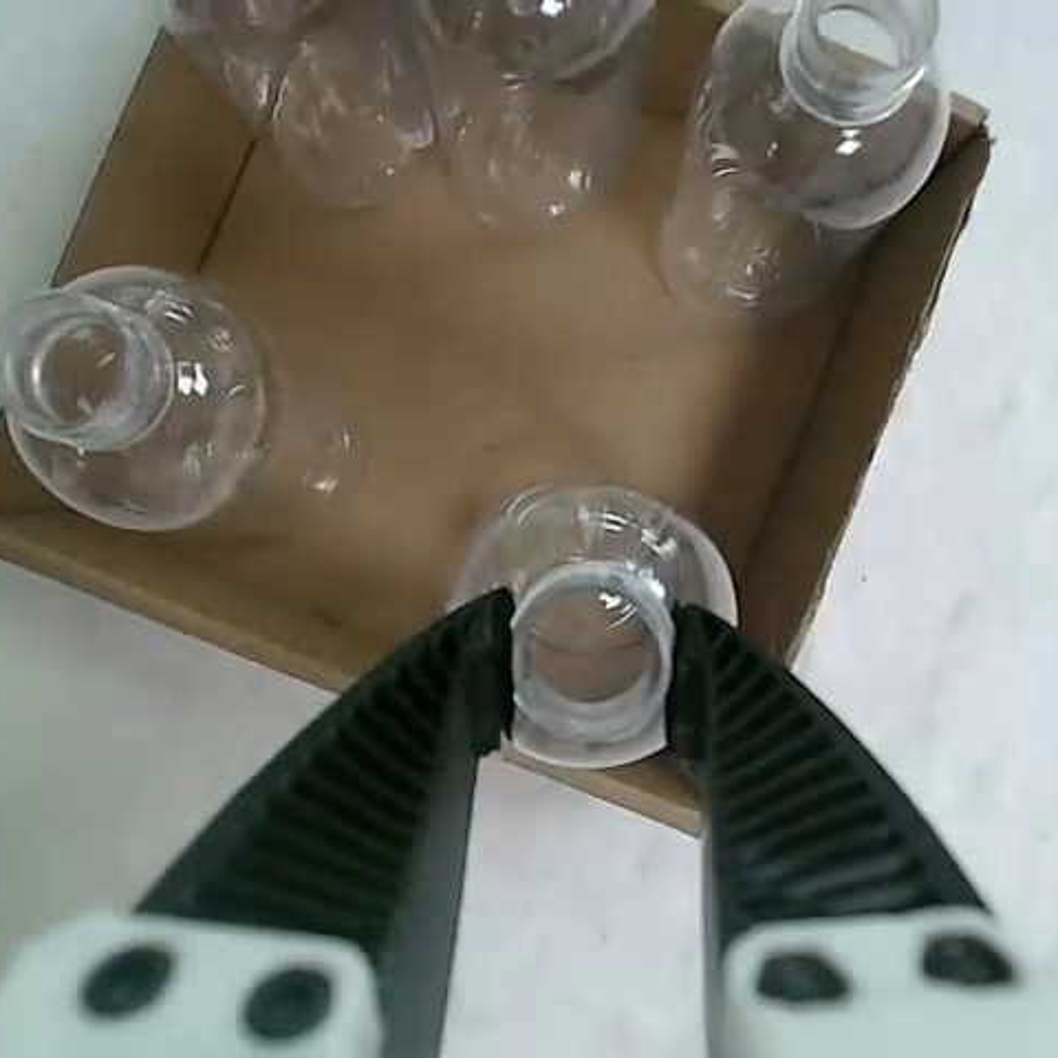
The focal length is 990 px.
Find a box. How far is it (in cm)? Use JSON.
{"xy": [497, 373], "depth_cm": 25.0}
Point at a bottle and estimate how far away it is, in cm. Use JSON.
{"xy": [818, 122], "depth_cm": 15.4}
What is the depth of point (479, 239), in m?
0.250
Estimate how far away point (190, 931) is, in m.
0.077
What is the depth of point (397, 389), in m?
0.247
